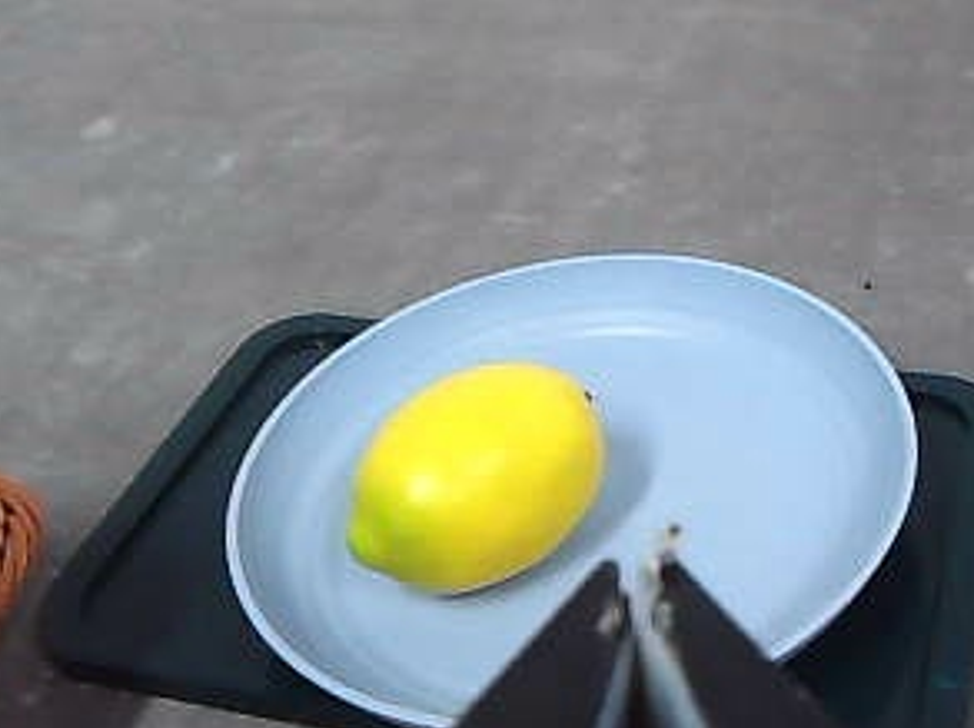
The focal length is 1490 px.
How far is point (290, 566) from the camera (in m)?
0.43
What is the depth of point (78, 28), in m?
0.80
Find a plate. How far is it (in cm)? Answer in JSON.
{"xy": [779, 433], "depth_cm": 45.7}
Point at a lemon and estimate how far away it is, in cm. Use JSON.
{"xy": [483, 473], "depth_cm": 39.7}
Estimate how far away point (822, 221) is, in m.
0.58
